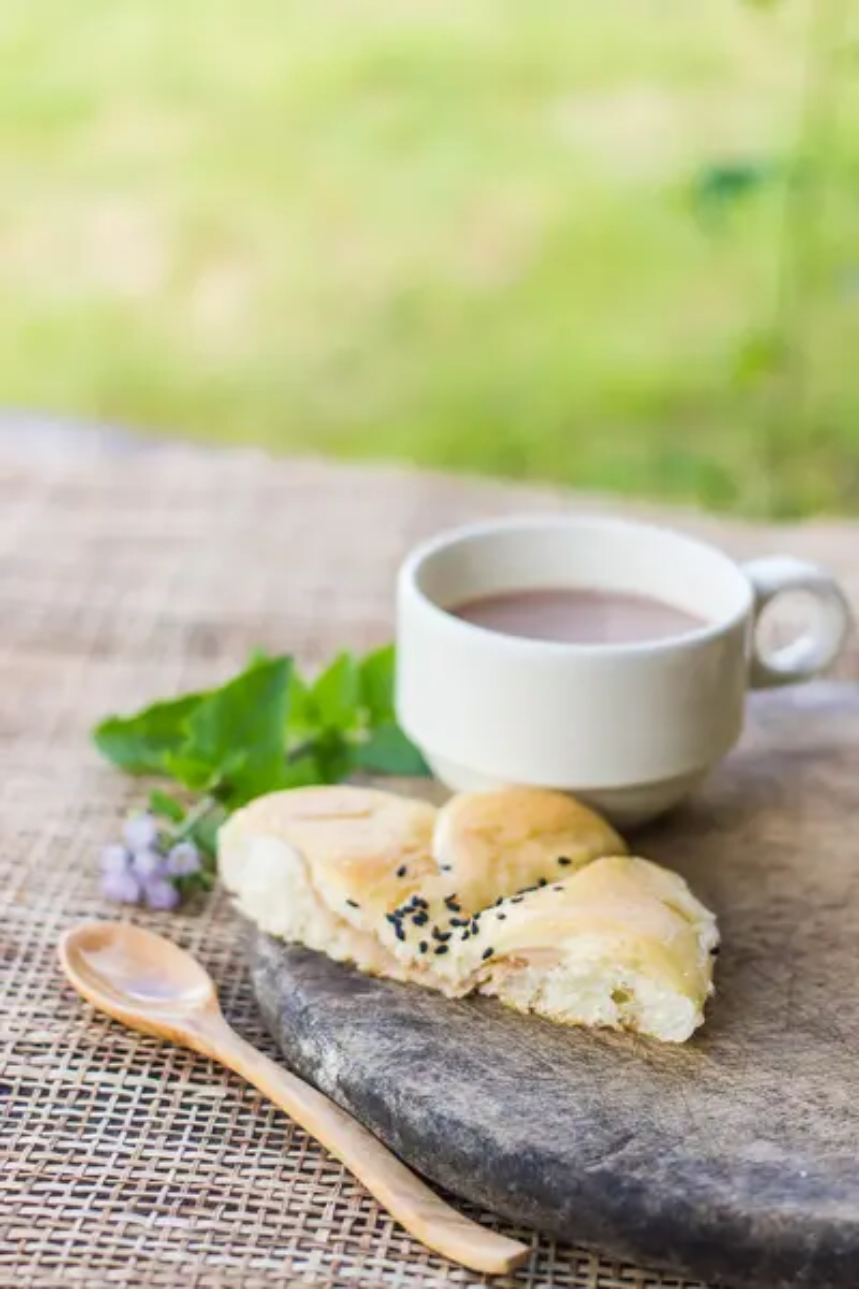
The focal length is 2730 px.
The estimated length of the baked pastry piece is 0.112 metres.
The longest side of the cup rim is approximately 0.088 metres.
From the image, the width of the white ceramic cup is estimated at 0.071 metres.
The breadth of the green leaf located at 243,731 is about 0.025 metres.
